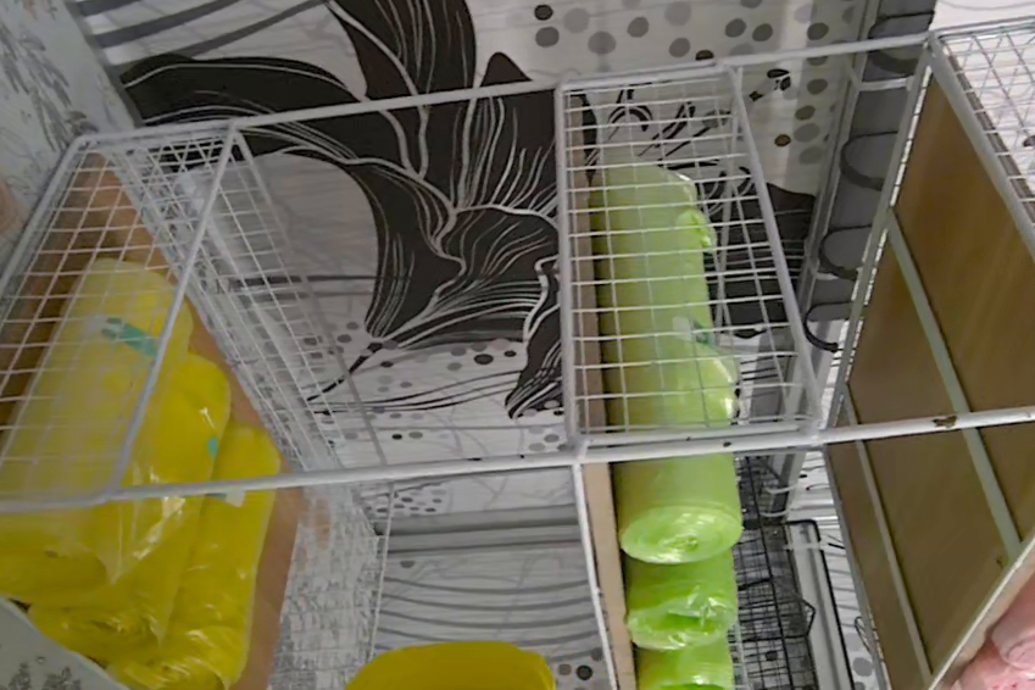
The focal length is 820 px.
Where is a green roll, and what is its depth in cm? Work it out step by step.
Location: (677, 596)
Edge pixels: (625, 606), (736, 597)
Span in the image = √((736 − 625)² + (606 − 597)²) = 111 px
Actual span ≈ 4.6 cm
Depth = focal length × actual span ÷ span in the image = 820 × 4.6 ÷ 111 = 34.0 cm
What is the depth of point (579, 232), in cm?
32.5
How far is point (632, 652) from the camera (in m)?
0.40
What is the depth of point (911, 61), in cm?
40.3
